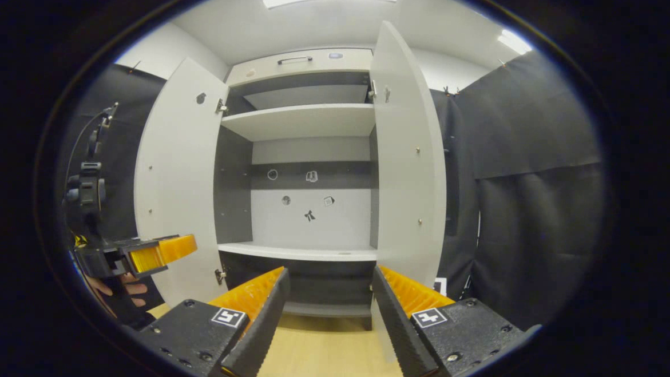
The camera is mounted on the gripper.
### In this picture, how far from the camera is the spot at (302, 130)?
612 millimeters

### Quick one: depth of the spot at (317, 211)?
719 millimeters

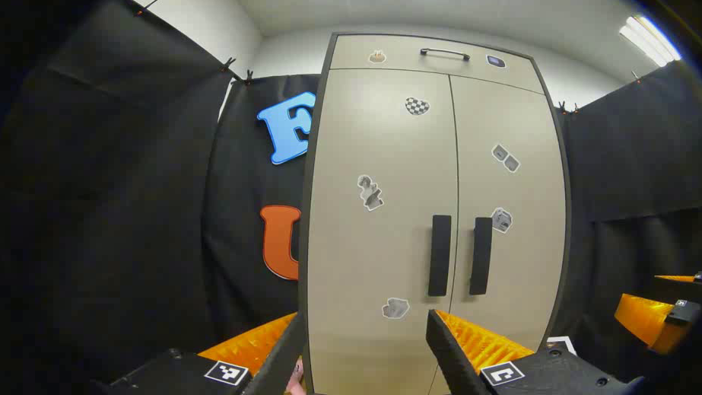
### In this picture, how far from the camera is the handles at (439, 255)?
329 millimeters

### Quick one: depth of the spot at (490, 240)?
327 millimeters

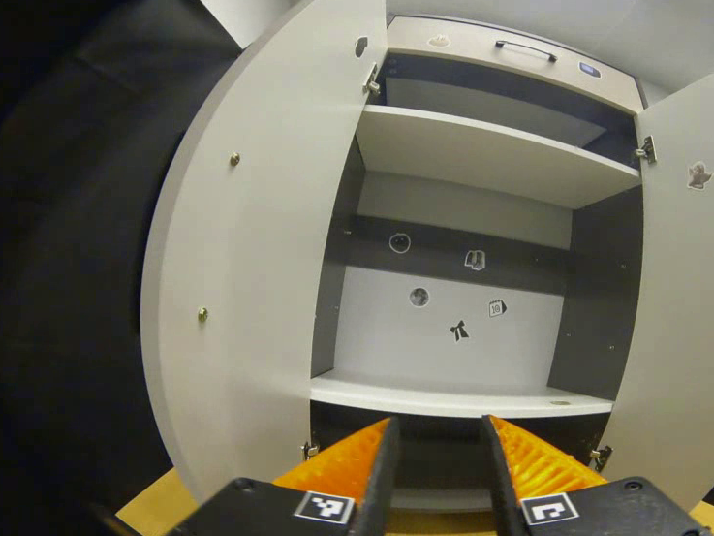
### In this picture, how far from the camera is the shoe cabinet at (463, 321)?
588 millimeters

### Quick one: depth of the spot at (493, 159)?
431 millimeters

